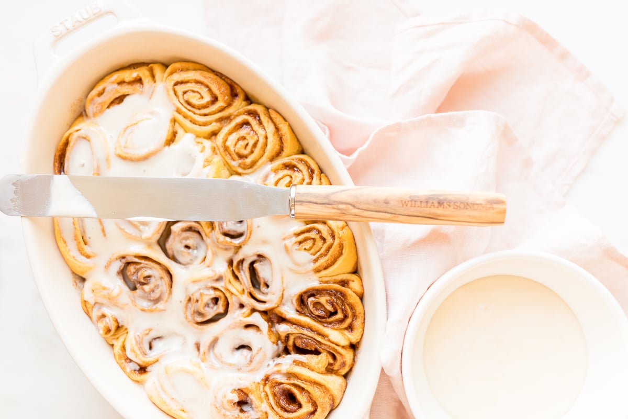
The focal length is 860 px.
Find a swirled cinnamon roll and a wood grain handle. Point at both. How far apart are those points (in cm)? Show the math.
Swirled cinnamon roll: at (327, 312), depth ≈ 58.9 cm
Wood grain handle: at (398, 205), depth ≈ 53.2 cm
Gap across the image ≈ 8.4 cm
Depth gap = 58.9 − 53.2 = 5.7 cm
Straight-line distance = √(gap across the image² + depth gap²) = √(8.4² + 5.7²) = 10.2 cm
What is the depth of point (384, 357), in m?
0.57
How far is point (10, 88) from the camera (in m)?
0.67
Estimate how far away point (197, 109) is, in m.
0.60
